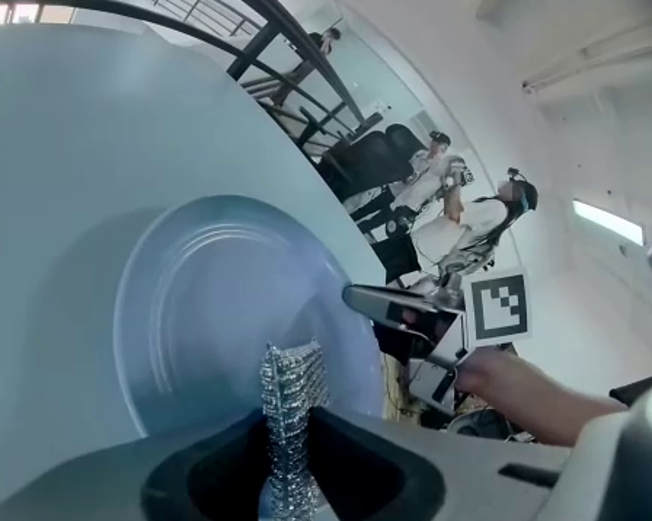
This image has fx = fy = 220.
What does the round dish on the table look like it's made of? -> Translucent plastic
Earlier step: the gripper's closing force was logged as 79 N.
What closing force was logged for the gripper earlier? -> 79 N
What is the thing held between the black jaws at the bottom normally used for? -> It looks like a scouring pad, which is used for scrubbing dishes clean.
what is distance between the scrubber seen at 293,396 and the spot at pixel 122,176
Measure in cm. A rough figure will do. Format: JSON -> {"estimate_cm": 22}
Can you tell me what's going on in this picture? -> A gripper holds a shiny silver scrubber over a round translucent plate on a pale table, while another hand-held gripper grips the plate's edge and people sit in the background.
